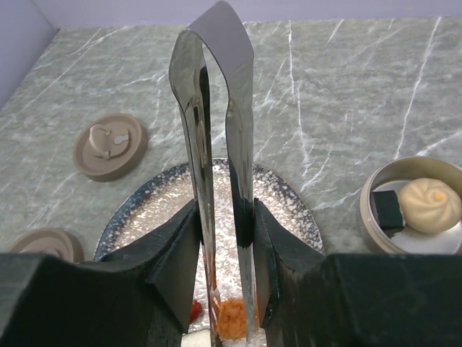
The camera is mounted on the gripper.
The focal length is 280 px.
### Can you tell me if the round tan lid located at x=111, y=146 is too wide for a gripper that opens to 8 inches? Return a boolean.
False

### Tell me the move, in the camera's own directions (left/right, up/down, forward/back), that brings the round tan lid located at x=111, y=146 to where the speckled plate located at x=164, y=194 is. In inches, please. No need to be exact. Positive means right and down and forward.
(4, 3, -2)

